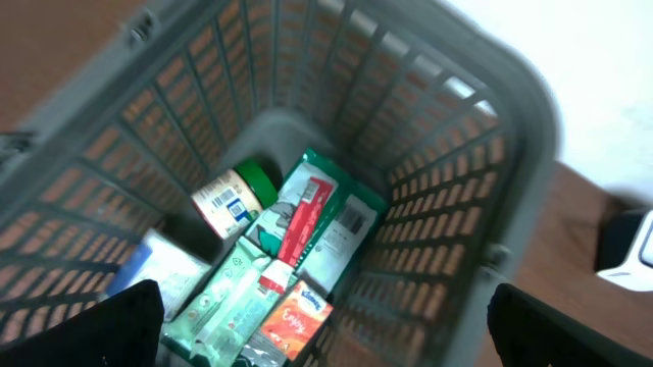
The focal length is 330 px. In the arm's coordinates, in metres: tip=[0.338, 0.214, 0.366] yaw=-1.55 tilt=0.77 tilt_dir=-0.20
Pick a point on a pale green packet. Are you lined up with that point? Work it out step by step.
Pale green packet: pixel (246, 263)
Spot straight below the gripper: (271, 287)
Error right in the picture ≈ -0.031 m
Error up in the picture ≈ 0.028 m
Picture right, in the arm's axes = (cos(yaw), sin(yaw)) = (cos(-1.55), sin(-1.55)) = (0.021, -1.000)
Picture up, in the arm's axes = (-sin(yaw), cos(yaw)) = (1.000, 0.021)
Move = error right × picture right + error up × picture up = -0.031 × (0.021, -1.000) + 0.028 × (1.000, 0.021) = (0.027, 0.032) m
New position = tip + move = (0.338, 0.214) + (0.027, 0.032) = (0.365, 0.246) m
Distance to move = √(0.027² + 0.032²) = 0.042 m
Lined up (within 0.02 m)? 0.042 ≥ 0.02, so no
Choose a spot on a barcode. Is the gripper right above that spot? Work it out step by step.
Barcode: pixel (350, 218)
Spot straight below the gripper: (271, 287)
Error right in the picture ≈ 0.102 m
Error up in the picture ≈ 0.091 m
Picture right, in the arm's axes = (cos(yaw), sin(yaw)) = (cos(-1.55), sin(-1.55)) = (0.021, -1.000)
Picture up, in the arm's axes = (-sin(yaw), cos(yaw)) = (1.000, 0.021)
Move = error right × picture right + error up × picture up = 0.102 × (0.021, -1.000) + 0.091 × (1.000, 0.021) = (0.093, -0.100) m
New position = tip + move = (0.338, 0.214) + (0.093, -0.100) = (0.431, 0.114) m
Distance to move = √(0.093² + (-0.100)²) = 0.137 m
Lined up (within 0.02 m)? 0.137 ≥ 0.02, so no
